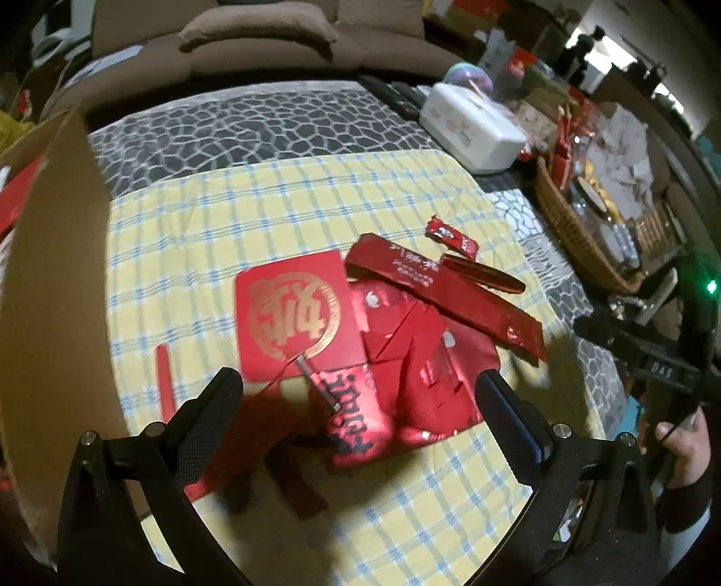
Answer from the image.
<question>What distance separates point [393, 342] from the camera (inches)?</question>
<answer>8.5 inches</answer>
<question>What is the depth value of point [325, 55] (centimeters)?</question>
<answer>70.8 centimeters</answer>
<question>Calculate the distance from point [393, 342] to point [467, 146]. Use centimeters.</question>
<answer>35.1 centimeters</answer>
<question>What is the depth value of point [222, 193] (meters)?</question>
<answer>0.265 meters</answer>
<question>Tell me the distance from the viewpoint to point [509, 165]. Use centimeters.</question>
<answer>41.5 centimeters</answer>
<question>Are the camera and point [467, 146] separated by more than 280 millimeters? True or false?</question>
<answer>true</answer>
